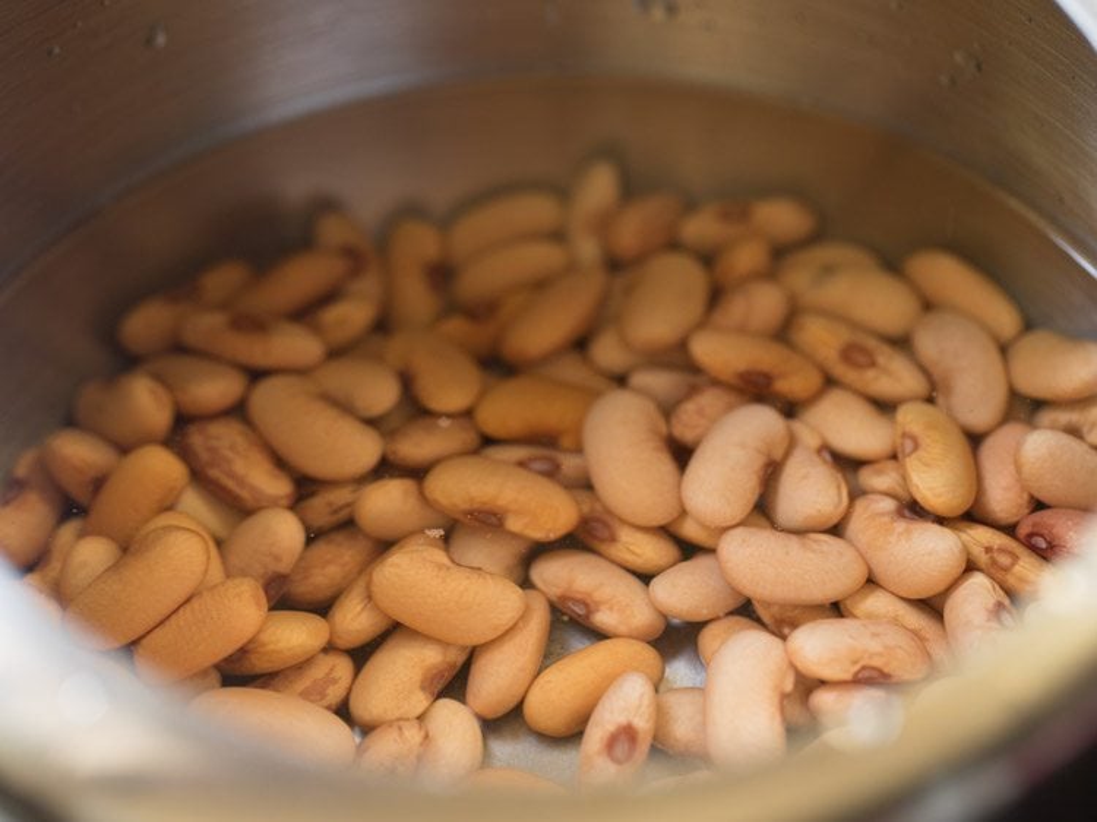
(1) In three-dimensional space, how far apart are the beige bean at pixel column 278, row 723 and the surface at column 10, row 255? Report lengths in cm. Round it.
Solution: 6
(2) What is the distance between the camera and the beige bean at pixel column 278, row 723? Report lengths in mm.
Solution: 169
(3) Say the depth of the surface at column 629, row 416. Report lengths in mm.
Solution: 194
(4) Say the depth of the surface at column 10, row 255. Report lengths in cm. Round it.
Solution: 20
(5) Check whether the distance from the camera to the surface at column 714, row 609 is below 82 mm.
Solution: No
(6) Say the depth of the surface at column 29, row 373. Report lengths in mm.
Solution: 203
